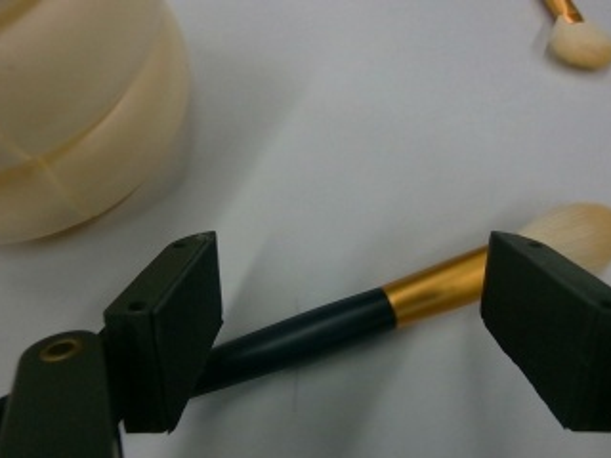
Can you tell me whether pixel 0,54 or the makeup brush @ 413,291 is closer to the camera?

Of pixel 0,54 and the makeup brush @ 413,291, the camera is closer to pixel 0,54.

From the camera's point of view, is pixel 226,235 more than 5.4 centimeters away?

Yes

Tell me: pixel 126,153 or pixel 67,342, which is nearer the camera?

Of the two, pixel 126,153 and pixel 67,342, the one nearest the camera is pixel 67,342.

Next: depth of pixel 207,155 minus depth of pixel 361,394.

Along the depth axis, pixel 207,155 lies beyond pixel 361,394 by 2.5 centimeters.

